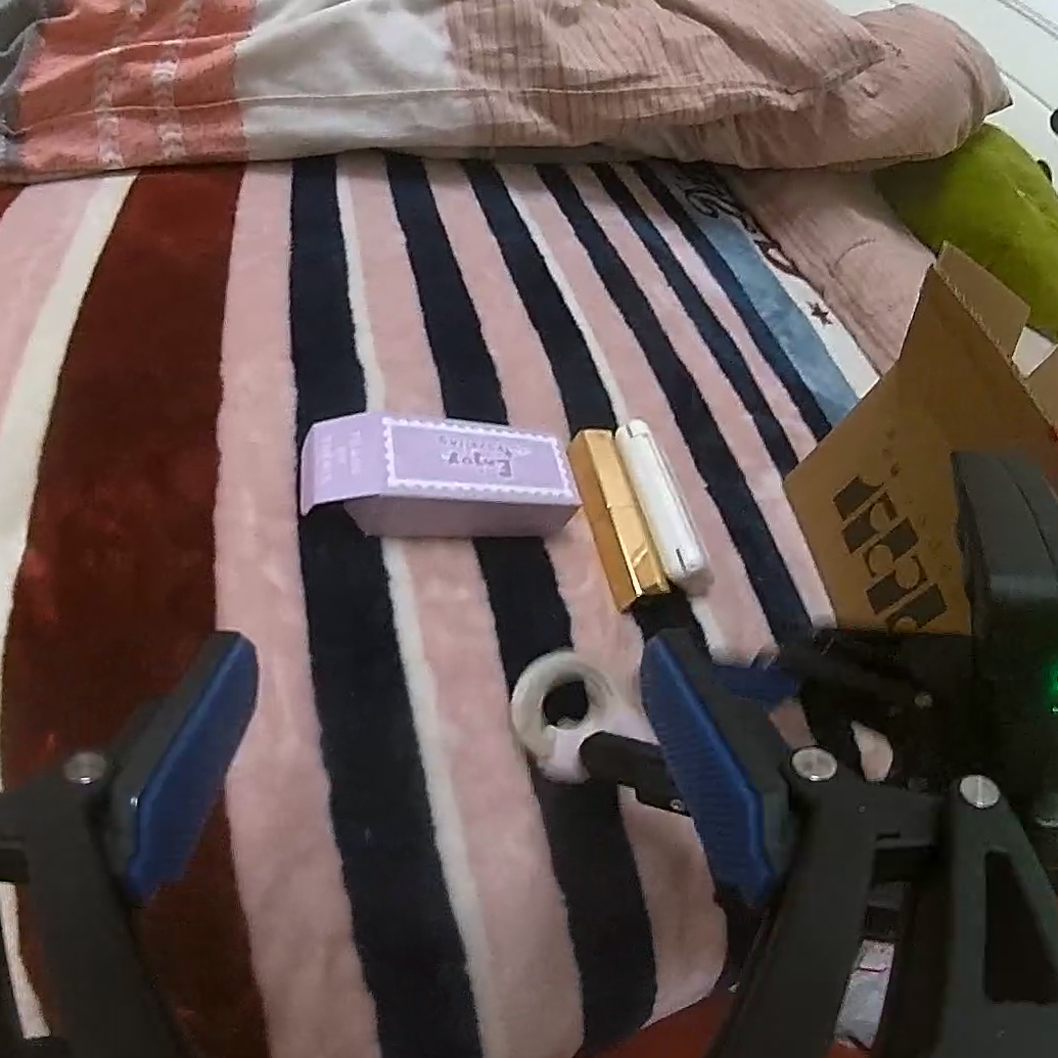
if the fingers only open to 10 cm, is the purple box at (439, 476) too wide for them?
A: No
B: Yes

A

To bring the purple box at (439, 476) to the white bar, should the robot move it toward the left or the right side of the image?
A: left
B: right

B

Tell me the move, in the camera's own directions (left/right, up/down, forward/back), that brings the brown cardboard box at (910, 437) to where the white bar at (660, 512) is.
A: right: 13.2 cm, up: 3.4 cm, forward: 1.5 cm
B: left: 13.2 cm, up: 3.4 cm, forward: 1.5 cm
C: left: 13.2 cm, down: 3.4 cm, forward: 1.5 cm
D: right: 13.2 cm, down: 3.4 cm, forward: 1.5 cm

C

